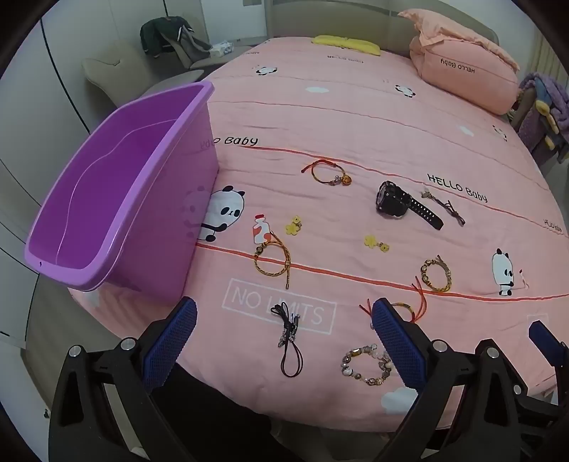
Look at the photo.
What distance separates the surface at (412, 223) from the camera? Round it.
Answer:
Around 34 cm.
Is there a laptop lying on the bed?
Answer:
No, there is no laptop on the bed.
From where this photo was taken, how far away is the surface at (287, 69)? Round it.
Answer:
Somewhere near 74 cm.
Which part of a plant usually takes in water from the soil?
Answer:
The roots
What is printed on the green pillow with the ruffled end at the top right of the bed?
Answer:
That pillow is pink rather than green, and it has the words "HELLO BABY" on it.
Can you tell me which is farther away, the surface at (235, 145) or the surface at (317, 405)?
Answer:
My answer is the surface at (235, 145).
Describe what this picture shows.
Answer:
A robot's grippers reach toward a bed with a pink panda-print sheet, where bracelets, a watch and other small accessories are spread out beside a large purple tub.
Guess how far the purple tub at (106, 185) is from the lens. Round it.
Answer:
32 cm or so.
